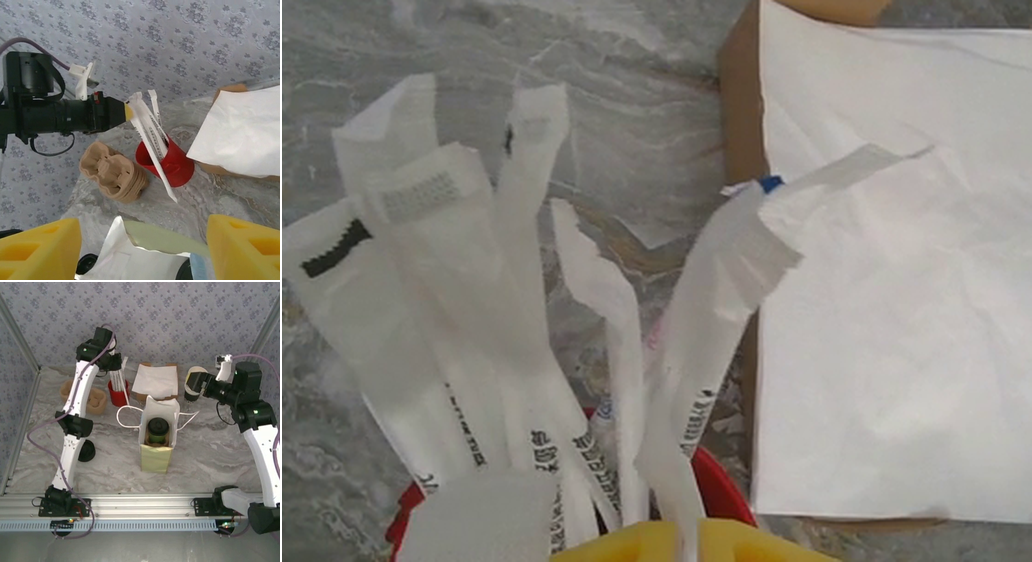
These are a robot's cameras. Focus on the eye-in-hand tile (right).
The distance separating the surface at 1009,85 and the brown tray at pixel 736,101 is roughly 13 centimeters.
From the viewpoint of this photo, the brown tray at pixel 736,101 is 31 centimeters away.
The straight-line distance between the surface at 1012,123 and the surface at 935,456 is 15 centimeters.
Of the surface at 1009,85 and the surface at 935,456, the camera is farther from the surface at 1009,85.
